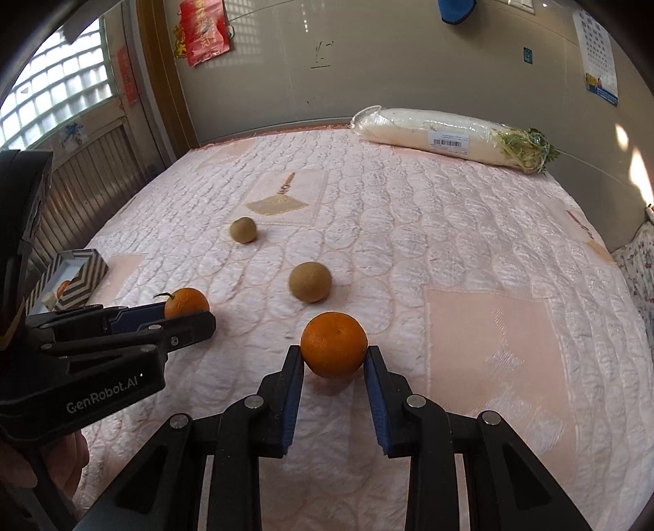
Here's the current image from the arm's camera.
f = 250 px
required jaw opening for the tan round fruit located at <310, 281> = 3 cm
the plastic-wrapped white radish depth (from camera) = 28 cm
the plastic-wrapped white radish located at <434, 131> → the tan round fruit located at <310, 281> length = 30 cm
